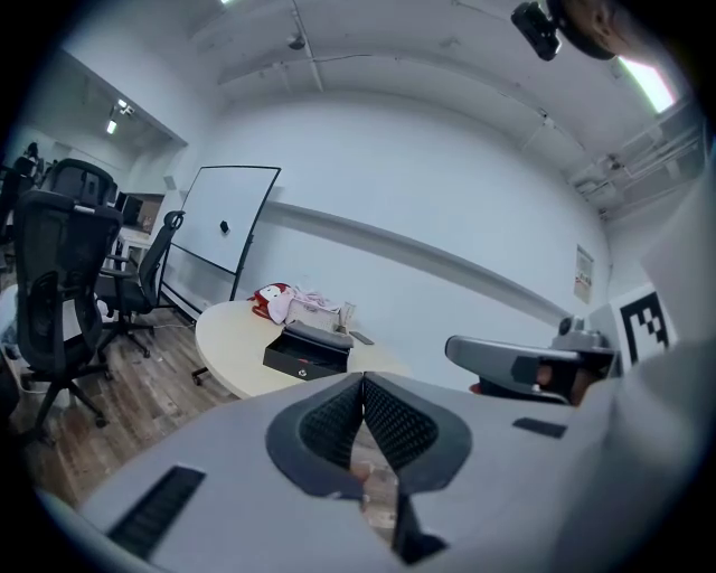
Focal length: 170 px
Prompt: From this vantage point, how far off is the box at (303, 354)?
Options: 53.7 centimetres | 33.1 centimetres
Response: 53.7 centimetres

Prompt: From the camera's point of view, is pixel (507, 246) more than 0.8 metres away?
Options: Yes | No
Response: Yes

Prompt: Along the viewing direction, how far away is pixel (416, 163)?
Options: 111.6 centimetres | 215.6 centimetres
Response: 111.6 centimetres

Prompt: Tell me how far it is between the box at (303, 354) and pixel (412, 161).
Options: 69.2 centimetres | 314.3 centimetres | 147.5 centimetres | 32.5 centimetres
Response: 147.5 centimetres

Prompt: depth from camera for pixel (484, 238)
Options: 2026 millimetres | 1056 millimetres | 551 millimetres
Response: 1056 millimetres

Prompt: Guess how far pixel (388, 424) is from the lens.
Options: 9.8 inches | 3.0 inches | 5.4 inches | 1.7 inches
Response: 3.0 inches

